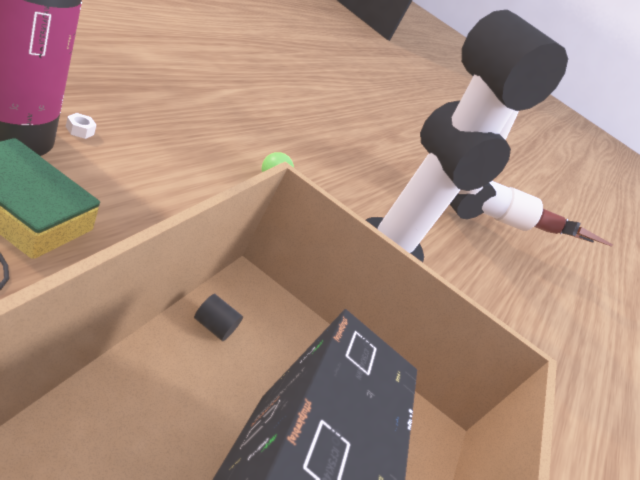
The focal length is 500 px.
> Distance between the nut at (80,125) and the surface at (34,302) please
0.358 metres
> Length of the straight line joining the cylinder at (218,317) and the sponge at (40,202)?
0.174 metres
> Distance from the surface at (5,209) to the surface at (367,267)?
0.306 metres
> Say which is nearer to the lens: the sponge at (40,202) or the surface at (158,28).
The sponge at (40,202)
> Give me the depth of the nut at (80,125).
0.553 metres
> What distance is the cylinder at (218,317) from the camera at?
0.423 metres
